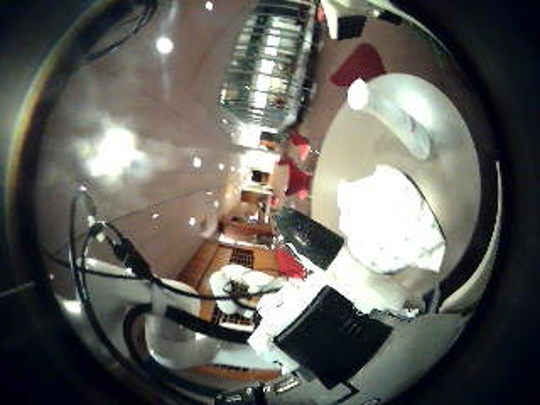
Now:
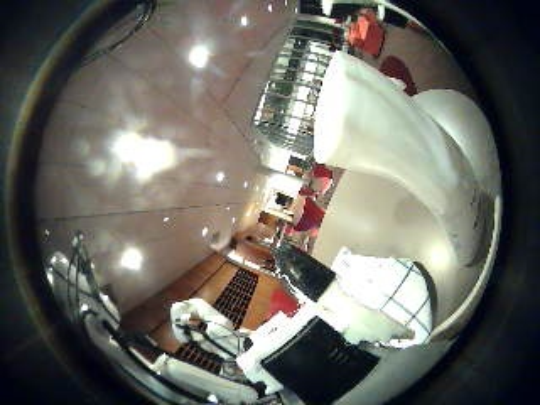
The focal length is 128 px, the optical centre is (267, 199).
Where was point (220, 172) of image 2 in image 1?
[196, 158]
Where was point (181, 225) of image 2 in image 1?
[169, 219]
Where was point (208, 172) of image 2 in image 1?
[185, 160]
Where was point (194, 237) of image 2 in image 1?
[183, 228]
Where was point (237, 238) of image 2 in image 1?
[223, 221]
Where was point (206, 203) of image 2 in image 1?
[188, 191]
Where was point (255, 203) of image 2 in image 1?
[234, 183]
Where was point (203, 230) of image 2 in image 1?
[190, 220]
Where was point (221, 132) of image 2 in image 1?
[192, 116]
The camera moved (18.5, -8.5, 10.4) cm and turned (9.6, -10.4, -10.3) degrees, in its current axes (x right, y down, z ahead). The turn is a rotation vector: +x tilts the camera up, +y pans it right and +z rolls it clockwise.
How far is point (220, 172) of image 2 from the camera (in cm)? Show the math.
In image 1: (196, 158)
Lens distortion: too large to triangulate
Depth ~ 354.2 cm
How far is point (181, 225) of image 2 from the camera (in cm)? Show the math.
In image 1: (169, 219)
Lens distortion: too large to triangulate
Depth ~ 263.0 cm
